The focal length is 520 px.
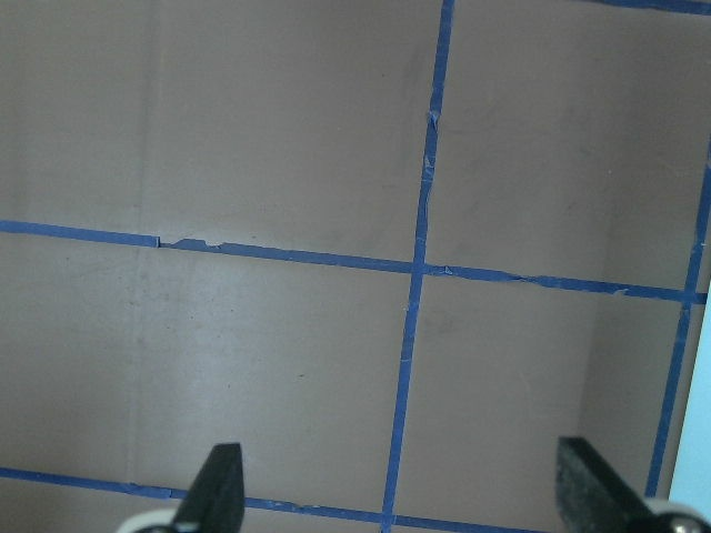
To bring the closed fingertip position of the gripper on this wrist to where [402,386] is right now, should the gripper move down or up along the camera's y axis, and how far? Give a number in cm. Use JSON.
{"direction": "down", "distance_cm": 5.2}

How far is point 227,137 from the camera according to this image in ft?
1.48

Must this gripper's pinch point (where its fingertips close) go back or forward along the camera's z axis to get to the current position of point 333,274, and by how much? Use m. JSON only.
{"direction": "forward", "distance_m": 0.301}

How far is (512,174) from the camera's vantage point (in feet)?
1.46

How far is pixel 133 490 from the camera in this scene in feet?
1.62

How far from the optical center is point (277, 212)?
45.6 centimetres

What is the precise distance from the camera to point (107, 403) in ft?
1.59

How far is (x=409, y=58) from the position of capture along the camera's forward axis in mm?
435

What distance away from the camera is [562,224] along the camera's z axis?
448 mm

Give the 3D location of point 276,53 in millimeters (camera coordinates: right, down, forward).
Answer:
(-69, -181, 439)

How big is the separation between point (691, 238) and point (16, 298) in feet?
1.99

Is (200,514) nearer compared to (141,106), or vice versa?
(200,514)

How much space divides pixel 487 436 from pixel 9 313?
456mm

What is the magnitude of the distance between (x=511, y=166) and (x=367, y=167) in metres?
0.12

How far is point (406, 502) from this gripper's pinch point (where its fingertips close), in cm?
36.6

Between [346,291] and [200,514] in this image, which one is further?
[346,291]

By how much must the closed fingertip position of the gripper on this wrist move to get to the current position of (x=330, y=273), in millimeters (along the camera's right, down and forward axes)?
(-36, -51, 301)

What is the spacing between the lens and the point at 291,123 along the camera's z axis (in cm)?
44.6

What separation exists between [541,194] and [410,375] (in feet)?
0.65

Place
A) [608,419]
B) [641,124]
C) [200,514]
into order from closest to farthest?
[200,514]
[641,124]
[608,419]

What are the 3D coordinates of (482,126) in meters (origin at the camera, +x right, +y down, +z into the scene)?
(0.106, -0.120, 0.440)

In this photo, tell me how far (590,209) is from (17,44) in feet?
1.70

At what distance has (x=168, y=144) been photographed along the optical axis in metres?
0.45

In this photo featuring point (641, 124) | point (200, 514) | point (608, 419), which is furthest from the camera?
point (608, 419)

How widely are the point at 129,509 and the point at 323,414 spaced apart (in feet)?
0.70

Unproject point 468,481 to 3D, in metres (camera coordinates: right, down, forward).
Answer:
(0.103, 0.200, 0.481)

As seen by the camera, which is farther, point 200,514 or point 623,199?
point 623,199
